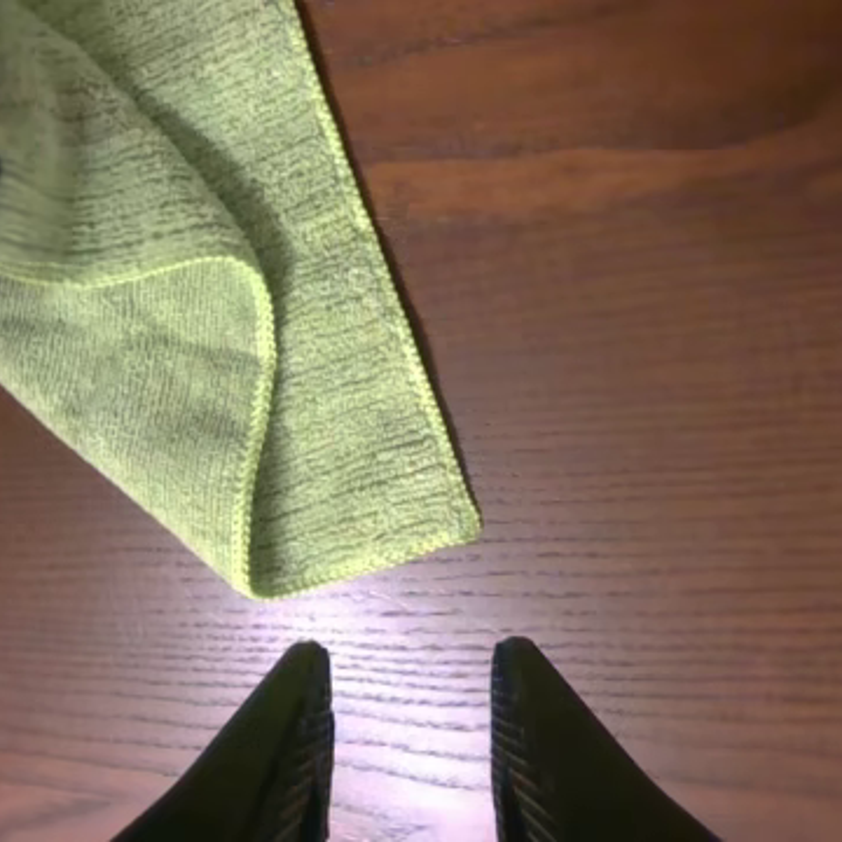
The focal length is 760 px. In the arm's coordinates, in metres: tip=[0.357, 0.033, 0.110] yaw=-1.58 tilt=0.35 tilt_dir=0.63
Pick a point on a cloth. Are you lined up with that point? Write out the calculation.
Cloth: at (157, 284)
Spot straight below the gripper: (497, 479)
Gap right in the image ≈ -0.099 m
Gap up in the image ≈ 0.054 m
Image right, in the arm's axes = (cos(yaw), sin(yaw)) = (cos(-1.58), sin(-1.58)) = (-0.009, -1.000)
Image up, in the arm's axes = (-sin(yaw), cos(yaw)) = (1.000, -0.009)
Move = gap right × image right + gap up × image up = -0.099 × (-0.009, -1.000) + 0.054 × (1.000, -0.009) = (0.055, 0.099) m
Goal = tip + move = (0.357, 0.033) + (0.055, 0.099) = (0.412, 0.132) m
Distance to move = √(0.055² + 0.099²) = 0.113 m
Lined up (within 0.02 m)? 0.113 ≥ 0.02, so no
